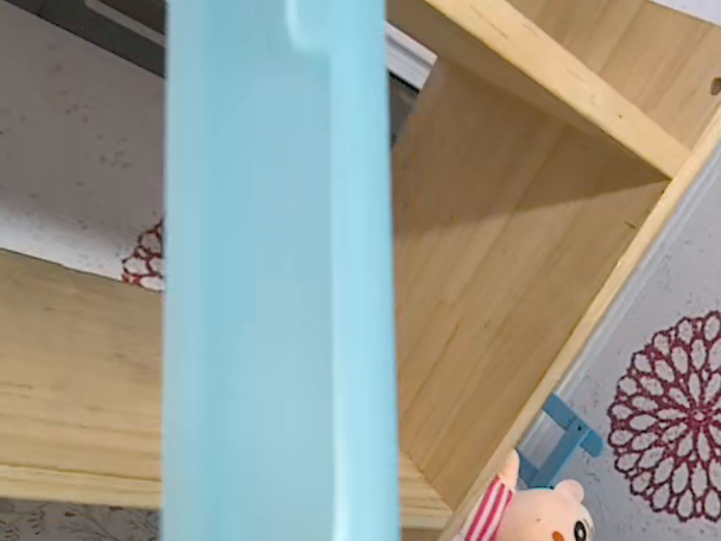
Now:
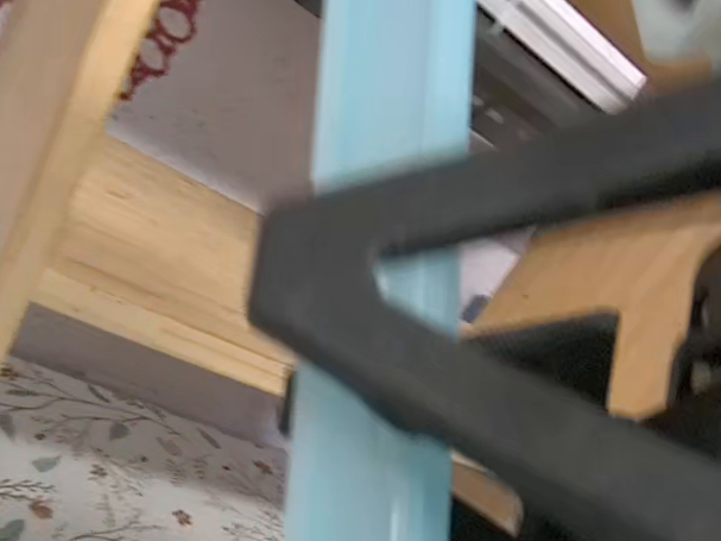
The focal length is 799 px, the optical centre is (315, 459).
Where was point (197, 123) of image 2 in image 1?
out of view
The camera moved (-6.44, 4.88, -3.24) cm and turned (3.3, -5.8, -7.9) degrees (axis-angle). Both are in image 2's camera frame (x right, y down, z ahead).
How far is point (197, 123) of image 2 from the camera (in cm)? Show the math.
Same point in image 1: out of view, so can't triangulate
Estimated depth ≈ 63.7 cm
